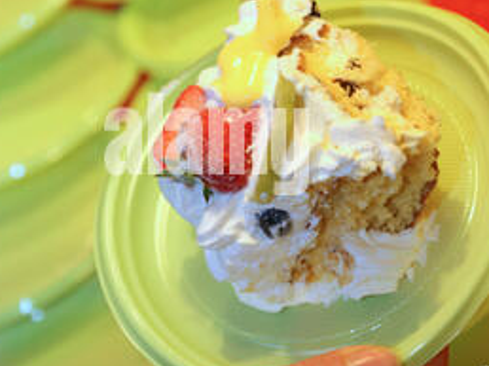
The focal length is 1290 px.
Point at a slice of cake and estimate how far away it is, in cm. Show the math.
Location: (304, 160)
Edges: (251, 0), (349, 296)
Span in pixels = sqrt((349 - 251)^2 + (296 - 0)^2) = 312 px
Physical span: about 11.2 cm
Depth = focal length * physical span / span in pixels = 1290 * 11.2 / 312 = 46.3 cm
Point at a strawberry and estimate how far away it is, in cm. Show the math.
Location: (209, 141)
Edges: (169, 114), (251, 171)
Span in pixels = sqrt((251 - 169)^2 + (171 - 114)^2) = 100 px
Physical span: about 3.5 cm
Depth = focal length * physical span / span in pixels = 1290 * 3.5 / 100 = 45.1 cm
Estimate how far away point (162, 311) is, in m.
0.497
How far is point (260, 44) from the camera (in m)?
0.457
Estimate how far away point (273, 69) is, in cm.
44.8
